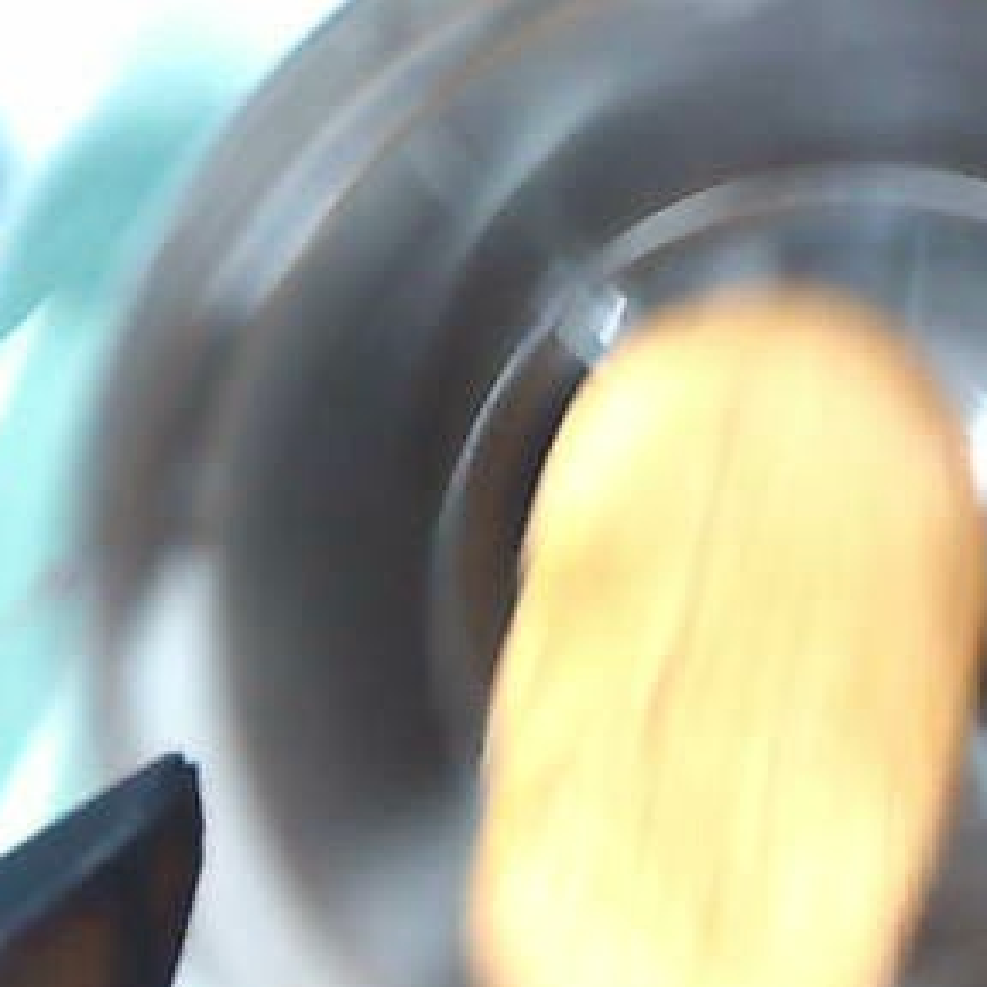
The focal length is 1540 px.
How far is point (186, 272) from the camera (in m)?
0.166
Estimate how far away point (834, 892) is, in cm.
15.3
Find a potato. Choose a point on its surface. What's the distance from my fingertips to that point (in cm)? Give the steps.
Where the fingertips would meet: pixel (670, 801), depth ≈ 12.3 cm
Potato: pixel (731, 717), depth ≈ 15.6 cm
Ahead = object depth - fingertip depth = 15.6 - 12.3 = 3.3 cm
Right of the fingertips ≈ 0.6 cm
Down from the fingertips ≈ 0.0 cm
Total distance = √(ahead² + right² + down²) = √(3.3² + 0.6² + 0.0²) = 3.4 cm
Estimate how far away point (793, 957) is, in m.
0.153
